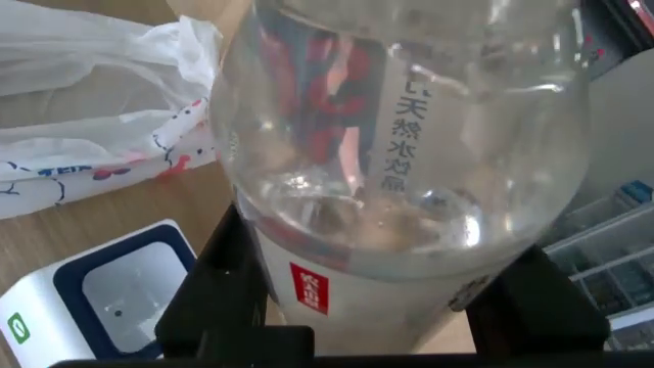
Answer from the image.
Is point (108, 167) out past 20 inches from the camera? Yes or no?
no
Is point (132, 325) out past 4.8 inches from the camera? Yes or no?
yes
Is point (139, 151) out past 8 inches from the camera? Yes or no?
yes
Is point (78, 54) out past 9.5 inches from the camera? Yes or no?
yes
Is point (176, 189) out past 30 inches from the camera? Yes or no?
no
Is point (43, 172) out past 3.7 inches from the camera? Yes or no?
yes
